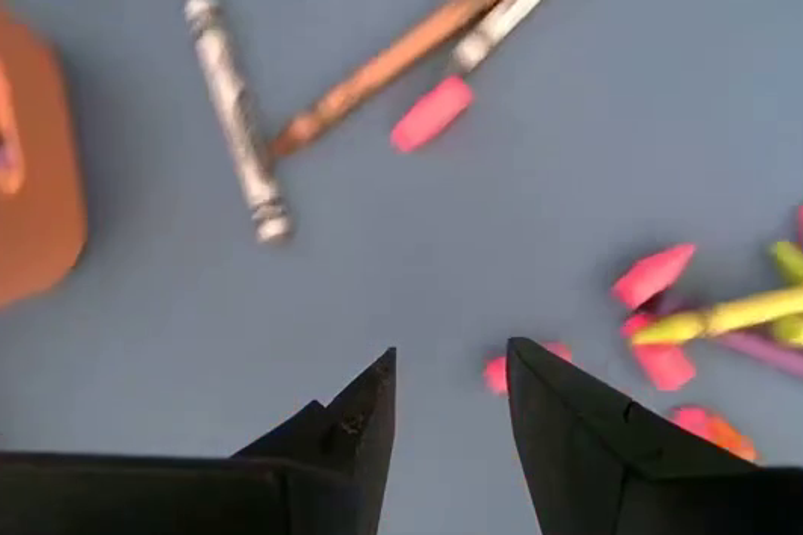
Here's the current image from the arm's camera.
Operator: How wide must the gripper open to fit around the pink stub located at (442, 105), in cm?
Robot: 1.2 centimetres
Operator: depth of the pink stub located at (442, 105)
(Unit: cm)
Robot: 15.0 centimetres
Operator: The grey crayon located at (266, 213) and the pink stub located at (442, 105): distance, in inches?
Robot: 2.6 inches
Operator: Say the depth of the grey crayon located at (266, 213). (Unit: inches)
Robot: 6.3 inches
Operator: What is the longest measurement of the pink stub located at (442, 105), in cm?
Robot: 2.9 centimetres
